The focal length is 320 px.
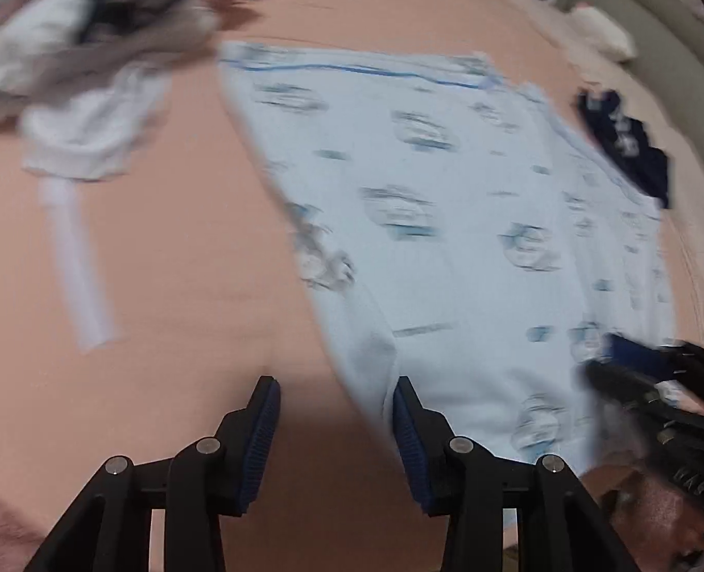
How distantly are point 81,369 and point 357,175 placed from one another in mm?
158

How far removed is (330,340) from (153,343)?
7.2 cm

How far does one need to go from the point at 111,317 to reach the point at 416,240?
0.466ft

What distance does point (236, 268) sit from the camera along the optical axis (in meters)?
0.126

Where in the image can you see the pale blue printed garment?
(441, 208)

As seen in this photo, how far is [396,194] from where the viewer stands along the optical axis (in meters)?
0.153

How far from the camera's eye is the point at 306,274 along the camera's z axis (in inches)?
5.13

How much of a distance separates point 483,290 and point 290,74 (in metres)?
0.181

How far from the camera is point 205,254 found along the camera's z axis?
125mm

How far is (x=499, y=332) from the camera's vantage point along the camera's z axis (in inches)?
5.64

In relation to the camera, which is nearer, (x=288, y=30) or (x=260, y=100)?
(x=260, y=100)

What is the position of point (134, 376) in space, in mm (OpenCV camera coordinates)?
(-86, 35, 102)

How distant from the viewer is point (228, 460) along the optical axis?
0.213 feet

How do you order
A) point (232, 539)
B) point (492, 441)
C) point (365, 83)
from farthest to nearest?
point (365, 83), point (492, 441), point (232, 539)

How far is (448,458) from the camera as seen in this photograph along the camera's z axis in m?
0.067

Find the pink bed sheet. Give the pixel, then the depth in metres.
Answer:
(156, 291), 0.115 metres

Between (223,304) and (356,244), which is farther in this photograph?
(356,244)

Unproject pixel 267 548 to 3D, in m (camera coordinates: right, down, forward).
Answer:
(-0.031, 0.102, 0.090)

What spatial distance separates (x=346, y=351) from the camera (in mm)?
122
